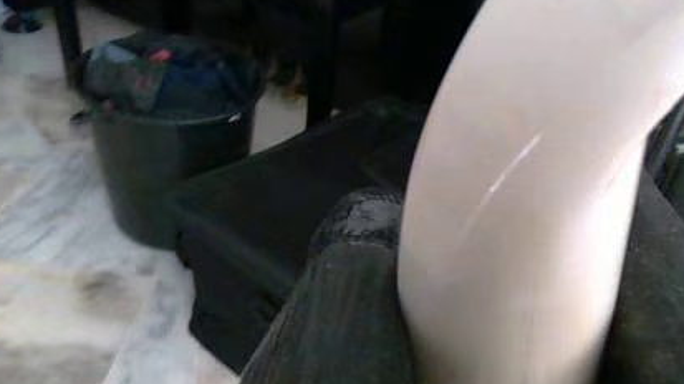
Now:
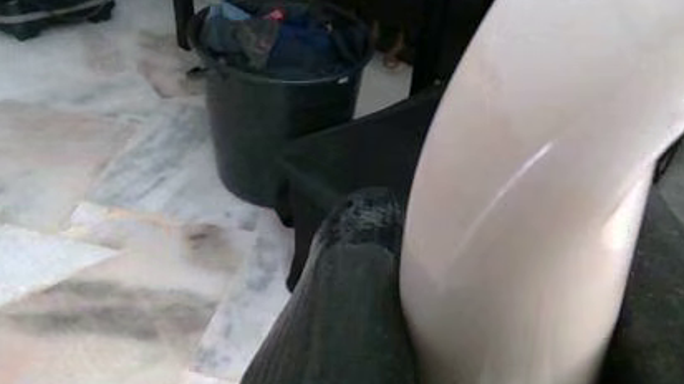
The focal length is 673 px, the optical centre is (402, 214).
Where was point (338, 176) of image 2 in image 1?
[231, 215]
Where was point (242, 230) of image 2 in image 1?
[140, 276]
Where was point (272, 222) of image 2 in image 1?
[171, 265]
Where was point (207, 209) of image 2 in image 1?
[102, 256]
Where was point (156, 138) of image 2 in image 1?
[45, 185]
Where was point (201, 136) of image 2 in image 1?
[93, 181]
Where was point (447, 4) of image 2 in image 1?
[336, 38]
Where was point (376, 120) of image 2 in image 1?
[276, 153]
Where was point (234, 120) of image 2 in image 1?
[124, 163]
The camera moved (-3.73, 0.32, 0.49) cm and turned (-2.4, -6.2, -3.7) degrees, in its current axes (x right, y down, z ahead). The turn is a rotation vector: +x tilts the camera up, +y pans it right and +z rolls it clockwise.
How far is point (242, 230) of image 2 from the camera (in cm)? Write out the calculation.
Match in image 1: (140, 276)
Lens distortion: small
Corrected for the turn = (140, 276) rotated by (2.4, 6.2, 3.7) degrees = (219, 232)
Shift in x = 219 - 242 = -23 px
Pixels from centre = 219 - 402 = -183 px
Depth = (focal length × move right - pixels from centre × move ahead) / shift = (673 × (-3.73) - (-183) × 0.49) / (-23) = (-2510.29 - (-89.67)) / (-23) = -2420.62 / (-23) = 105.2 cm
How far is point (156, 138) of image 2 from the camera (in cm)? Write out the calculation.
Match in image 1: (45, 185)
Lens distortion: small
Corrected for the turn = (45, 185) rotated by (2.4, 6.2, 3.7) degrees = (136, 139)
Shift in x = 136 - 156 = -20 px
Pixels from centre = 136 - 402 = -266 px
Depth = (focal length × move right - pixels from centre × move ahead) / shift = (673 × (-3.73) - (-266) × 0.49) / (-20) = (-2510.29 - (-130.34)) / (-20) = -2379.95 / (-20) = 119.0 cm
